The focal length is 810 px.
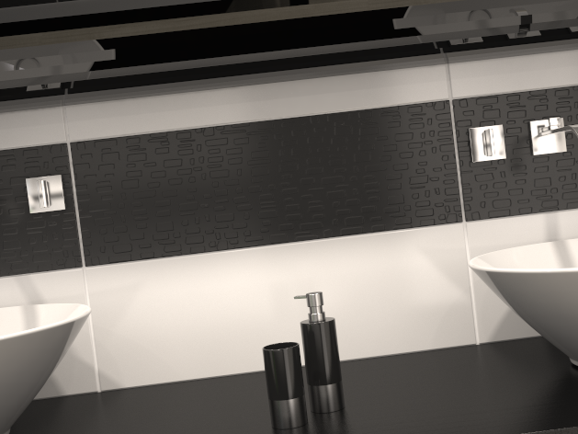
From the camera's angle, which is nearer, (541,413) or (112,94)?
(541,413)

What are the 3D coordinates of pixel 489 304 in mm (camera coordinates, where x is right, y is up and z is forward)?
(455, -199, 1834)

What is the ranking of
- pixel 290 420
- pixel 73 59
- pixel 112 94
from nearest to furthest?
pixel 290 420 < pixel 73 59 < pixel 112 94

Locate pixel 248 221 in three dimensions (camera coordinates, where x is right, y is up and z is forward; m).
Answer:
(-0.09, -0.01, 1.82)

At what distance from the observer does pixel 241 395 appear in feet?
5.34

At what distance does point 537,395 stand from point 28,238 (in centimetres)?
113

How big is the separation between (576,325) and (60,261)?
110 centimetres

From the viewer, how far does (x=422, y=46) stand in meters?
1.69

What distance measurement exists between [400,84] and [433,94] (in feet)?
0.26

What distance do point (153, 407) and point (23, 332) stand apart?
1.23ft

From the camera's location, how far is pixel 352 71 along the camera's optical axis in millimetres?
1779

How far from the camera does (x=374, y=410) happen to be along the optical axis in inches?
55.1

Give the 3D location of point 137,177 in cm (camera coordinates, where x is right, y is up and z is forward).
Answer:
(-34, 9, 182)

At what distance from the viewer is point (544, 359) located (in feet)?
5.30

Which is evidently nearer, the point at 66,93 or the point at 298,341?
the point at 66,93

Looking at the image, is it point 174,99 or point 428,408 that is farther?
point 174,99

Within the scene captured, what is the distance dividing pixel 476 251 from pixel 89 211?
870 millimetres

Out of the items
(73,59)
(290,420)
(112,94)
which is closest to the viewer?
(290,420)

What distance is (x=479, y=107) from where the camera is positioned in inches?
71.8

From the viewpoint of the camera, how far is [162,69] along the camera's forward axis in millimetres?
1667

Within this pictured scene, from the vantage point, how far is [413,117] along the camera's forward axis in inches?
71.7

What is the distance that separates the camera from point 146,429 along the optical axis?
4.79 ft

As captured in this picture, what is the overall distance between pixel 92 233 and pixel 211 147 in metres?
0.33
